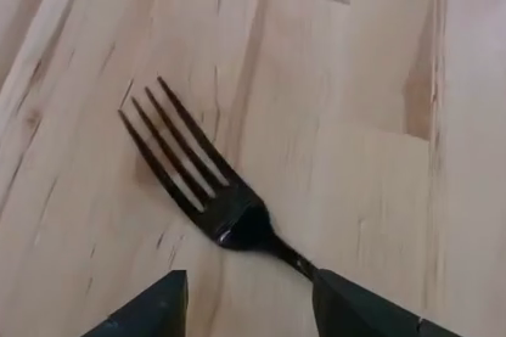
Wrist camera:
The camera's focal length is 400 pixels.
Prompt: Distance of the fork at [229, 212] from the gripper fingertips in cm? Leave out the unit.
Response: 4.1

